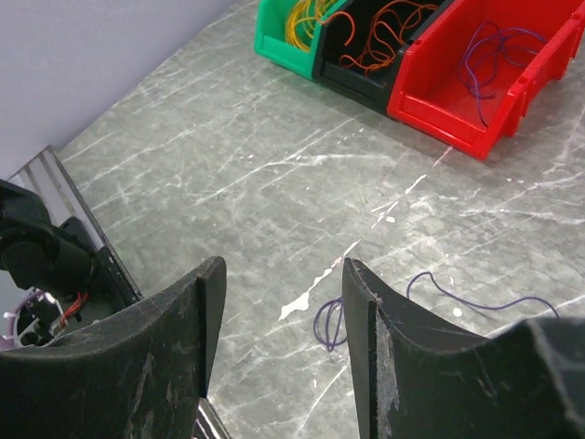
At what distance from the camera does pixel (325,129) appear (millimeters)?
About 502 millimetres.

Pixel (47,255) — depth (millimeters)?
About 427 millimetres.

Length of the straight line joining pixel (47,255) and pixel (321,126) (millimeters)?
It's about 343 millimetres.

